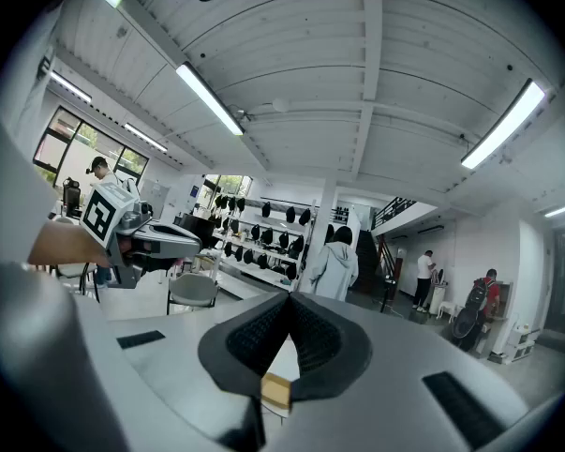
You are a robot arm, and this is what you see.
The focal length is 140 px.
deeper object, the surface at (334, 160) vs the surface at (406, 151) = surface at (334, 160)
direct distance the surface at (199, 227)–the surface at (281, 278) (m) = 1.6
the surface at (255, 132) camera range (m) = 2.2
